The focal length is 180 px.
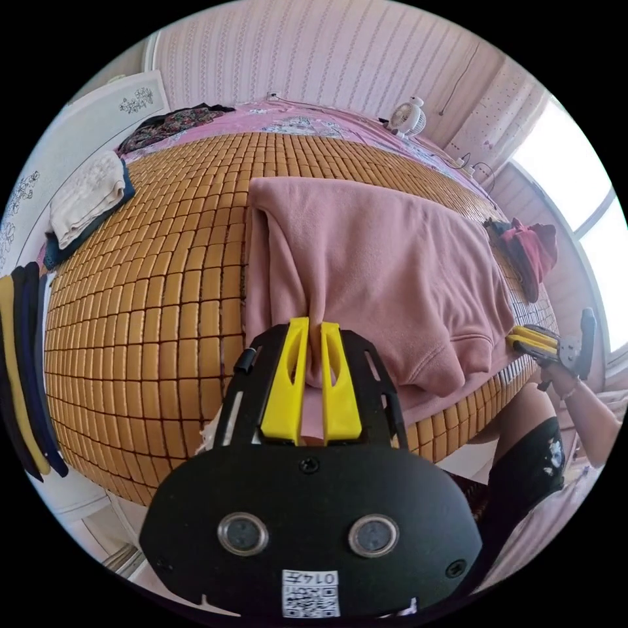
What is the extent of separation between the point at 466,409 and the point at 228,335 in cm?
40.5

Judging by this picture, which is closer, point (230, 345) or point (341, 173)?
point (230, 345)

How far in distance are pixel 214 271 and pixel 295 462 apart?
0.880 feet

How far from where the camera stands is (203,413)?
0.182 metres

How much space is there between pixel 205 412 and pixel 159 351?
105 mm

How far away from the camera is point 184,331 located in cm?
21.0

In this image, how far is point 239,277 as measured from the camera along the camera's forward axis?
9.72 inches

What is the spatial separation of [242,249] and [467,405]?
47.0 cm

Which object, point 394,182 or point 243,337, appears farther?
point 394,182

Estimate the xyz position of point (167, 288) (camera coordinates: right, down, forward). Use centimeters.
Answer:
(-22.1, -4.6, 22.0)

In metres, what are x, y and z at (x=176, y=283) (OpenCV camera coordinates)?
(-0.208, -0.054, 0.225)

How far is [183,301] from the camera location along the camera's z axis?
22.1 cm

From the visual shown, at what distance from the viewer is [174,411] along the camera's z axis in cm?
17.4

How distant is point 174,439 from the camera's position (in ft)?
0.528

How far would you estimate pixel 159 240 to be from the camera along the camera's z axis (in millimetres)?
248

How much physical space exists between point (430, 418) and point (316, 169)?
0.616 meters

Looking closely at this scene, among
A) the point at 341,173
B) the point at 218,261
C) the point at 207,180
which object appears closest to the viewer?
the point at 218,261

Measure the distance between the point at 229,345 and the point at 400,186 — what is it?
663mm

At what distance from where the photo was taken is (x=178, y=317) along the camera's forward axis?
21.5 centimetres

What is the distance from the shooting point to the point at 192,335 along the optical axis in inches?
8.28

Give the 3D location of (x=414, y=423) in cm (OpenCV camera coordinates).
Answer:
(14.2, 14.8, 21.7)

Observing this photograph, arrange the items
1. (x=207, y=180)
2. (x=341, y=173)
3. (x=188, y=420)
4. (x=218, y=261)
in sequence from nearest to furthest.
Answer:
(x=188, y=420), (x=218, y=261), (x=207, y=180), (x=341, y=173)

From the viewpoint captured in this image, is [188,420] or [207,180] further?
[207,180]
